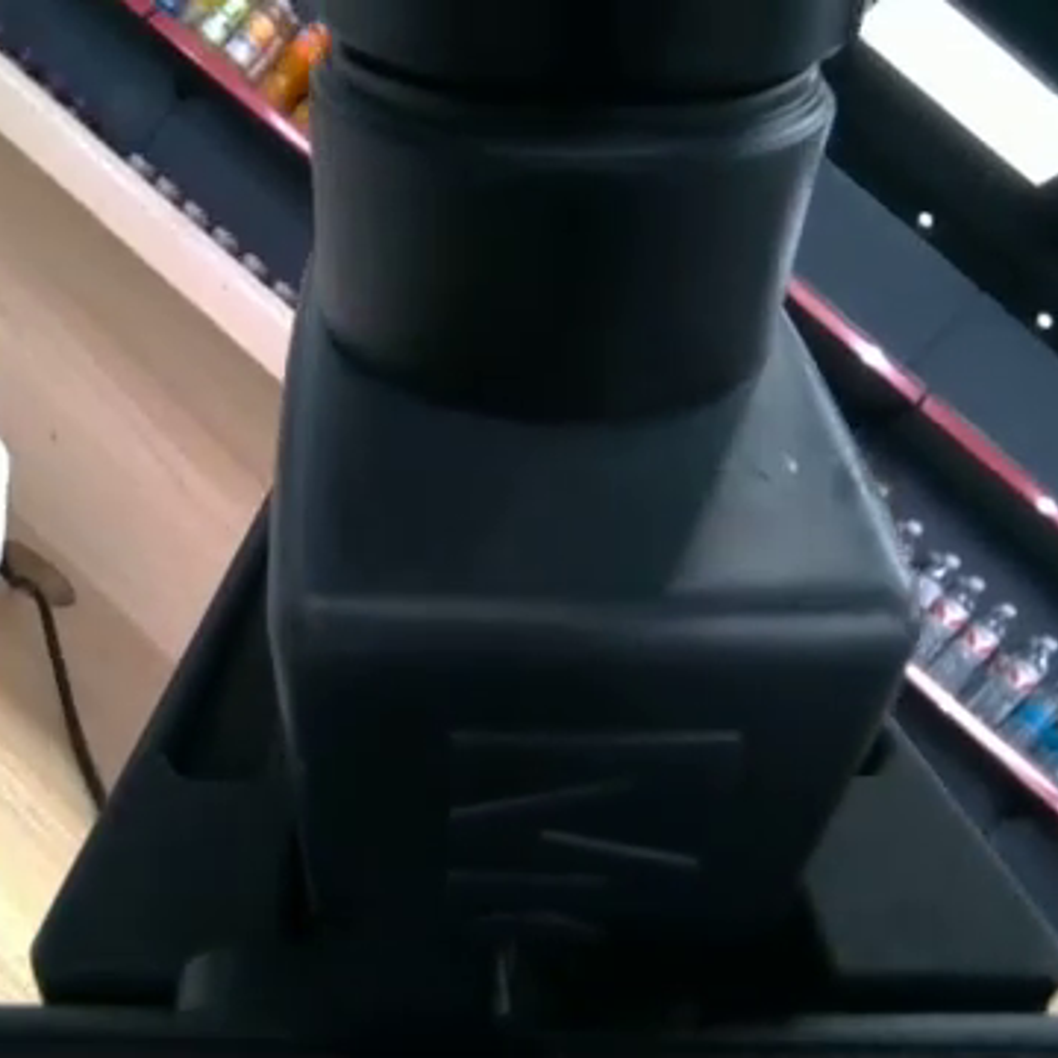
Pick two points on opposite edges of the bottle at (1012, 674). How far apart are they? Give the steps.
Actual size ≈ 22.5 cm
Edge pixels: (974, 713), (1049, 638)
Apparent size = sqrt((1049 - 974)^2 + (713 - 638)^2) = 106 px
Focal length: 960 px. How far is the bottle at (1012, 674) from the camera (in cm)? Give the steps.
Depth = focal length * actual size / apparent size = 960 * 22.5 / 106 = 203.8 cm
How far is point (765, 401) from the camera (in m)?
0.067
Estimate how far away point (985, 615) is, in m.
1.964
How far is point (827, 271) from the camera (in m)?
2.120
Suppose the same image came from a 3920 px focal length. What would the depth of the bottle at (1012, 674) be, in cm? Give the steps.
Depth = focal length * actual size / apparent size = 3920 * 22.5 / 106 = 832.1 cm
